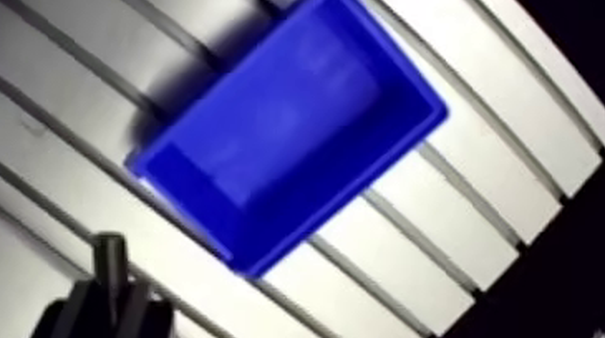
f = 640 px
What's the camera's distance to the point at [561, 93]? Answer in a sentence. Measured from the camera, the point at [561, 93] is 44.8 centimetres away.
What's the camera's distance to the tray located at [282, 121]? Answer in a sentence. Measured from the camera, the tray located at [282, 121] is 42.3 centimetres away.
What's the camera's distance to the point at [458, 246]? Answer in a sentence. Measured from the camera, the point at [458, 246] is 46.1 centimetres away.
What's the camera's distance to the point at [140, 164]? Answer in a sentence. Measured from the camera, the point at [140, 164] is 35.4 centimetres away.
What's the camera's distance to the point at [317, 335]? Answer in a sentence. Measured from the camera, the point at [317, 335] is 46.8 centimetres away.
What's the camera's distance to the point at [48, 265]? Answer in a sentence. Measured from the camera, the point at [48, 265] is 42.0 centimetres away.
